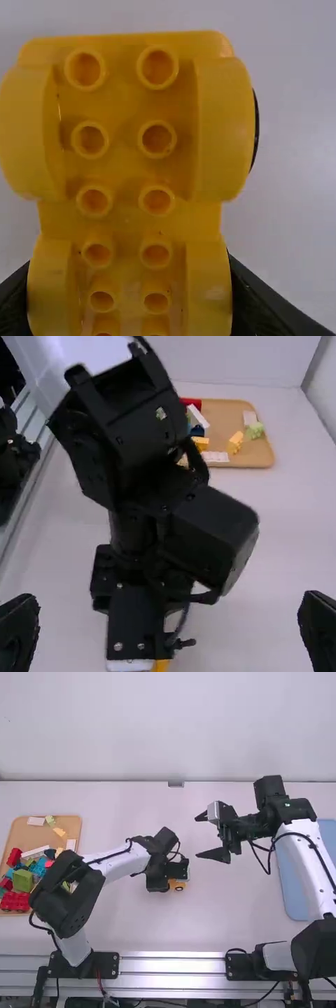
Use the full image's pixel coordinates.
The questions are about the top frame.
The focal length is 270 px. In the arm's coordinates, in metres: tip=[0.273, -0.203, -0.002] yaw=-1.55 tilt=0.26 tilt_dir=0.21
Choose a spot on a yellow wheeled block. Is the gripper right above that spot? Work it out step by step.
Yellow wheeled block: pixel (126, 169)
Where the gripper would land: (130, 269)
Offset right in the picture ≈ 0.001 m
Offset up in the picture ≈ 0.039 m
Picture right, in the arm's axes = (cos(yaw), sin(yaw)) = (cos(-1.55), sin(-1.55)) = (0.021, -1.000)
Picture up, in the arm's axes = (-sin(yaw), cos(yaw)) = (1.000, 0.021)
Move = offset right · picture right + offset up · picture up = 0.001 · (0.021, -1.000) + 0.039 · (1.000, 0.021) = (0.039, 0.000) m
Target = tip + move = (0.273, -0.203) + (0.039, 0.000) = (0.312, -0.203) m
Distance to move = √(0.039² + 0.000²) = 0.039 m
Lined up (within 0.02 m)? 0.039 ≥ 0.02, so no
